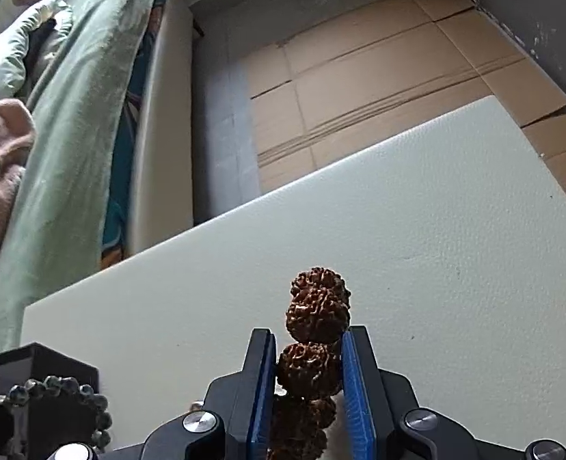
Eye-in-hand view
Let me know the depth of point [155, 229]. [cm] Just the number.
67.9
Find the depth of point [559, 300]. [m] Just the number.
0.165
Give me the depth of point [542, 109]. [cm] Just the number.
71.3
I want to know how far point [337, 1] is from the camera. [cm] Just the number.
123.6
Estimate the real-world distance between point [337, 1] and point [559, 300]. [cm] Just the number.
133.1
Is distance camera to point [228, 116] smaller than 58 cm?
nope
